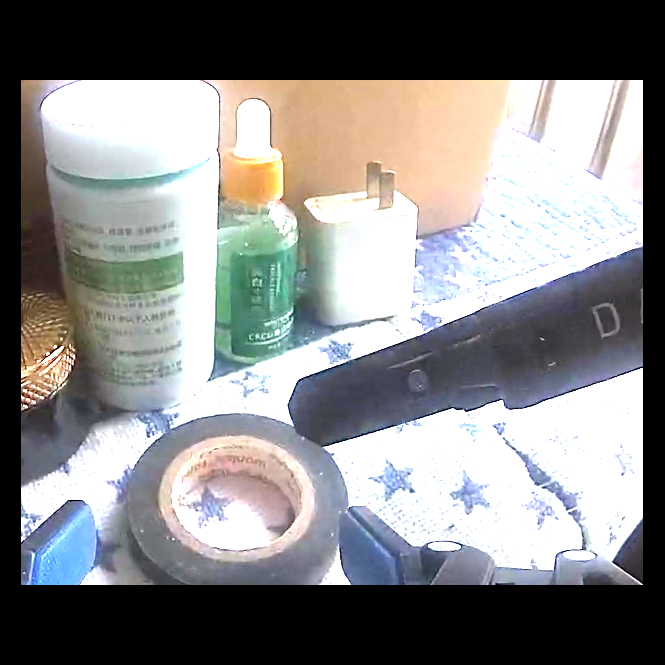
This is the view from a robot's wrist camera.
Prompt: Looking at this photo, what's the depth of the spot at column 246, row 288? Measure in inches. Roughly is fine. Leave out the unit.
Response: 7

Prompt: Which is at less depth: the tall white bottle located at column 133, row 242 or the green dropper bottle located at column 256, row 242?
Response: tall white bottle

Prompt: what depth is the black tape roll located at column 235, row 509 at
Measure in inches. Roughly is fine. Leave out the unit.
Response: 6

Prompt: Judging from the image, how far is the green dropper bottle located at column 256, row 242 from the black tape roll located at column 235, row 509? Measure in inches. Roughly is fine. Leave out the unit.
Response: 3

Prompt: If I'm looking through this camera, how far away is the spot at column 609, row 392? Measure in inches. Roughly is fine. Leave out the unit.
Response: 8

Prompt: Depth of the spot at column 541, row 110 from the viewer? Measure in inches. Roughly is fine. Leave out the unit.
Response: 43

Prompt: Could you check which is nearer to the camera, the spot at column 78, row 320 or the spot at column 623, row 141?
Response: spot at column 78, row 320

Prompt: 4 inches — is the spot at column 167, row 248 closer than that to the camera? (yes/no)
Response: No

